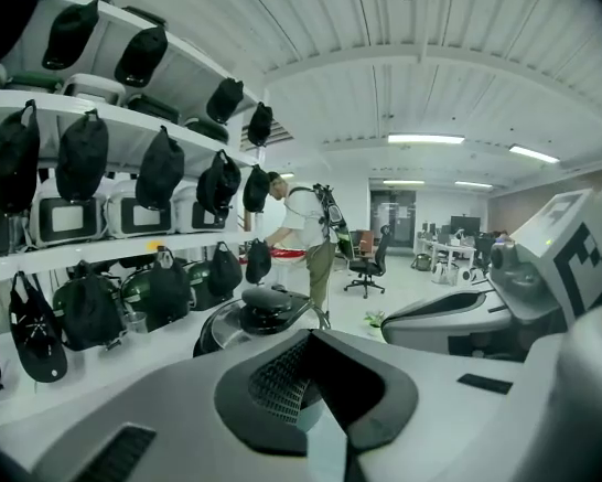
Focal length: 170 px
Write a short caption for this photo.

Rows of black caps hang from white shelves in a bright workspace.

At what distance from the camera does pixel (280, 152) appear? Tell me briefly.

Roughly 13.4 feet from the viewpoint.

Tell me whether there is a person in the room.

Yes, a person is standing beyond the end of the shelves.

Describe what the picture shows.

A wide-angle view of a bright indoor workspace shows black caps hanging from white shelves on the left, a standing person wearing something strapped to their back, desks and an office chair in the background, and a grey and black gripper in the foreground.

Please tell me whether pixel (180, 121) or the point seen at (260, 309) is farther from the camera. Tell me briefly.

Pixel (180, 121).

